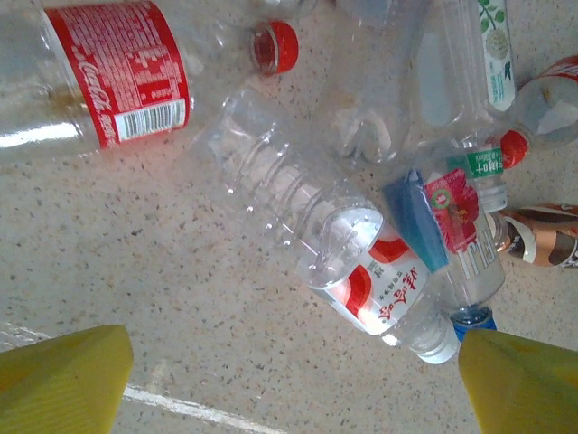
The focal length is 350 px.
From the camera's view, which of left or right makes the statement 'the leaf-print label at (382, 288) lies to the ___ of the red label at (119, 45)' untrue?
left
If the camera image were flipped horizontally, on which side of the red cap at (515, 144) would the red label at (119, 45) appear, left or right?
right
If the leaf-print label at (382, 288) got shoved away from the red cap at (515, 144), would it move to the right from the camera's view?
no
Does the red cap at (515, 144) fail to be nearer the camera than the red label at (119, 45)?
yes
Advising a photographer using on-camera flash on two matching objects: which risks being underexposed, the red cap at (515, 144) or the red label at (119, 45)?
the red cap
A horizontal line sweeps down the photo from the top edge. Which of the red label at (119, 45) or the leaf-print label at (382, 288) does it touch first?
the red label
